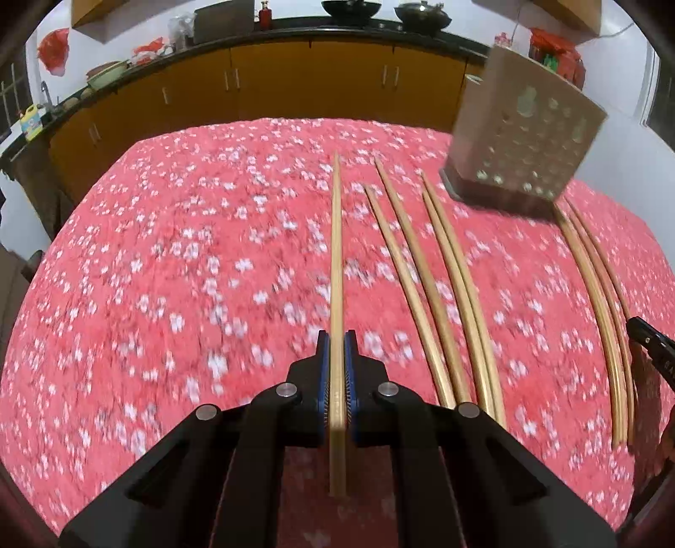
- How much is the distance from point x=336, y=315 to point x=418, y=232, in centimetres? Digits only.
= 9.2
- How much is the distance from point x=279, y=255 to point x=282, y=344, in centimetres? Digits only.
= 5.8
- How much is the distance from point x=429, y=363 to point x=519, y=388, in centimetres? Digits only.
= 6.1
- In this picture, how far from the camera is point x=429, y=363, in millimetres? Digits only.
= 123
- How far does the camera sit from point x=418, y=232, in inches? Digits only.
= 7.0
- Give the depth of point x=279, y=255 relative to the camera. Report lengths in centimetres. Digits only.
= 16.0
